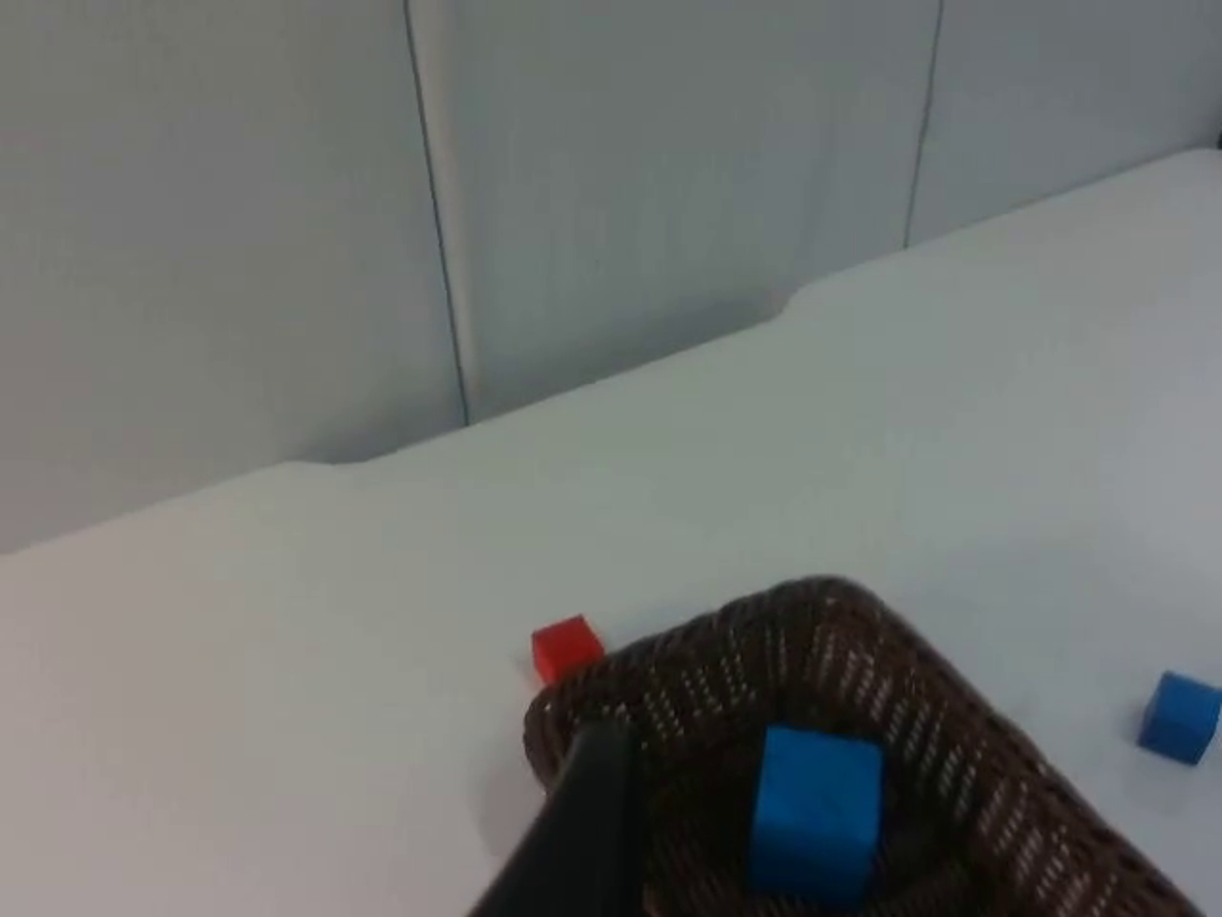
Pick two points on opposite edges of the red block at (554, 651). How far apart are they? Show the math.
Physical size ≈ 3.4 cm
Edges: (534, 662), (592, 632)
Size in the image = √((592 − 534)² + (662 − 632)²) = 65 px
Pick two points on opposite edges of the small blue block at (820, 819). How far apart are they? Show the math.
Physical size ≈ 4.9 cm
Edges: (754, 809), (877, 828)
Size in the image = √((877 − 754)² + (828 − 809)²) = 124 px
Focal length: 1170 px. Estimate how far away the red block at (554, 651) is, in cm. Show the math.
Distance from the camera = focal length × physical size / size in the image = 1170 × 3.4 / 65 = 61.2 cm
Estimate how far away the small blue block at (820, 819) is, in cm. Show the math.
Distance from the camera = focal length × physical size / size in the image = 1170 × 4.9 / 124 = 46.2 cm
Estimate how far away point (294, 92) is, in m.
0.640
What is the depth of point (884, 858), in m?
0.527
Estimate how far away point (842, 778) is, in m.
0.493
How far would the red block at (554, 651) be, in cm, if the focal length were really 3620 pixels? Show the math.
Distance from the camera = focal length × physical size / size in the image = 3620 × 3.4 / 65 = 189.4 cm
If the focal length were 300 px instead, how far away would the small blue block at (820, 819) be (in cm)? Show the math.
Distance from the camera = focal length × physical size / size in the image = 300 × 4.9 / 124 = 11.9 cm
